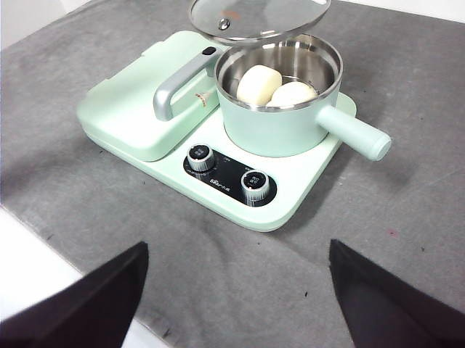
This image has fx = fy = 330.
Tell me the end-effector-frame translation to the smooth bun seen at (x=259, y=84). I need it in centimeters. 2.7 centimeters right, 2.7 centimeters up, 32.2 centimeters forward
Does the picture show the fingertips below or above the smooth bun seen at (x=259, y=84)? below
